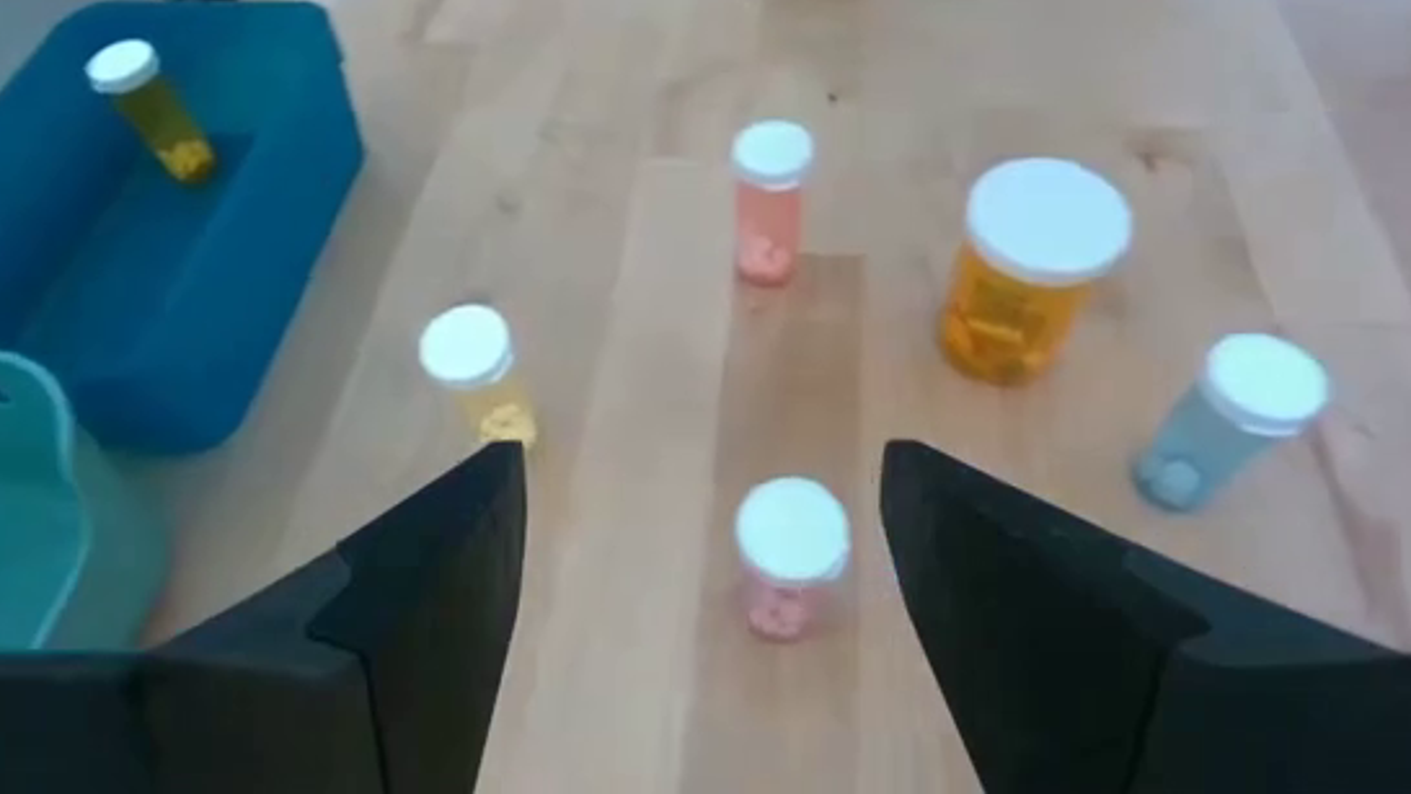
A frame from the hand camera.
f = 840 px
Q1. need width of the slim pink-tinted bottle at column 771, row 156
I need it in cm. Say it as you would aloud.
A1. two centimetres

